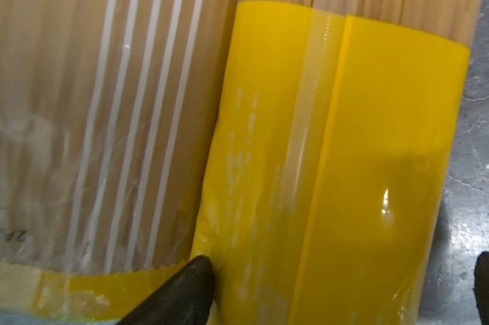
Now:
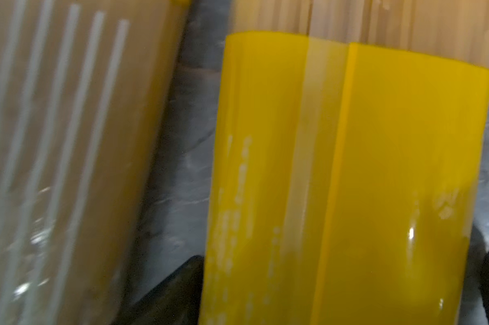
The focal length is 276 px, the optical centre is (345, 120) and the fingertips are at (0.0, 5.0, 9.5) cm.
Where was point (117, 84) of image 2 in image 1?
[198, 31]
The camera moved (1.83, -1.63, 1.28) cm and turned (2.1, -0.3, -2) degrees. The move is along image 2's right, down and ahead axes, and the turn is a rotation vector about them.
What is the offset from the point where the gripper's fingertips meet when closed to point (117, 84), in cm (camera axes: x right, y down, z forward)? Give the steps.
Match in image 1: (198, 31)
Lens distortion: small
Without the rotation = (198, 31) rotated by (-2.1, 0.3, 2) degrees = (204, 37)
Parallax in x = 204 - 117 = 87 px
Pixels from centre = 204 - 345 = -141 px
Depth = (focal length · move right - pixels from centre · move ahead) / parallax = (276 · 1.83 - (-141) · 1.28) / 87 = (505.08 - (-180.48)) / 87 = 685.56 / 87 = 7.9 cm
Right of the camera = (x - centre x) · depth / focal length = (117 - 345) · 7.9 / 276 = -6.5 cm
Down from the camera = (y - centre y) · depth / focal length = (84 - 120) · 7.9 / 276 = -1.0 cm
From the fingertips = (right, down, depth) - fingertips = (-6.5, -1.0, 7.9) - (0.0, 5.0, 9.5) = (-6.5, -6.0, -1.6) cm
If I closed now, would that point be between the fingertips? no
